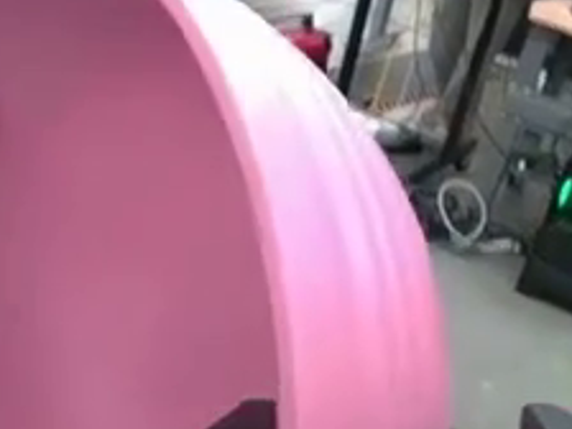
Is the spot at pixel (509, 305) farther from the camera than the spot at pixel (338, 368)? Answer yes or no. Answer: Yes
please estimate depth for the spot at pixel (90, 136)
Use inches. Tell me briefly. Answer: Roughly 7.4 in.
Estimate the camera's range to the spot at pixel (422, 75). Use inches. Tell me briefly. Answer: 111.8 in from the camera.
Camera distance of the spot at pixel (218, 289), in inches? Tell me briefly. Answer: 6.9 in or so.
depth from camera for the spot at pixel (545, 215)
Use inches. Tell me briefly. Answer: About 84.9 in.
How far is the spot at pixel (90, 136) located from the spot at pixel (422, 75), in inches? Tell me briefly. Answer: Roughly 107.7 in.
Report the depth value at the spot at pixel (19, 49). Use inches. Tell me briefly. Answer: About 7.1 in.
